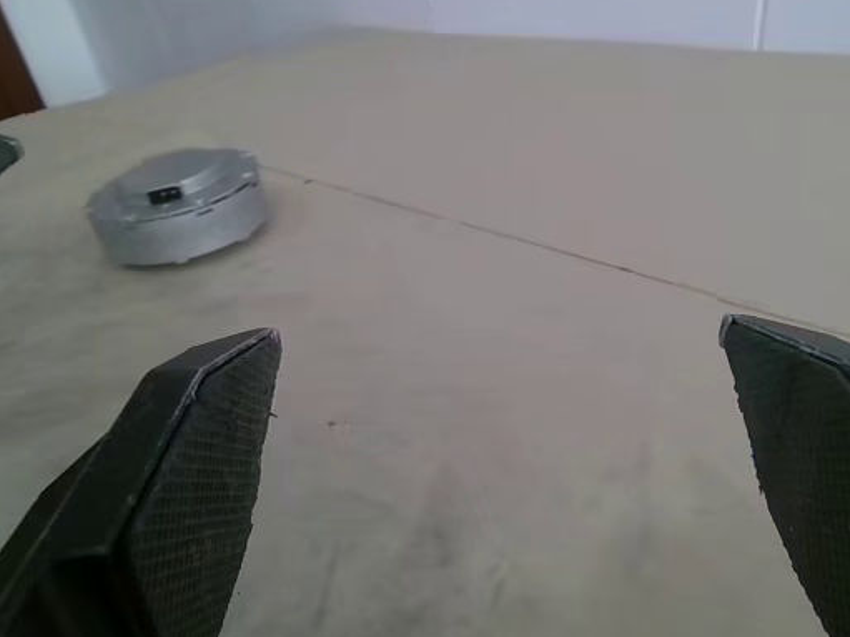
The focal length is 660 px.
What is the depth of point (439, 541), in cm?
17.2
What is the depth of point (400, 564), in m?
0.168
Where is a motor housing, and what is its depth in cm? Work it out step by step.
Location: (178, 207)
Endpoints: (95, 233), (260, 178)
Size in pixels = √((260 − 95)² + (233 − 178)²) = 174 px
True size ≈ 8.9 cm
Depth = focal length × true size / size in pixels = 660 × 8.9 / 174 = 33.8 cm
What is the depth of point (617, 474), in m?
0.182
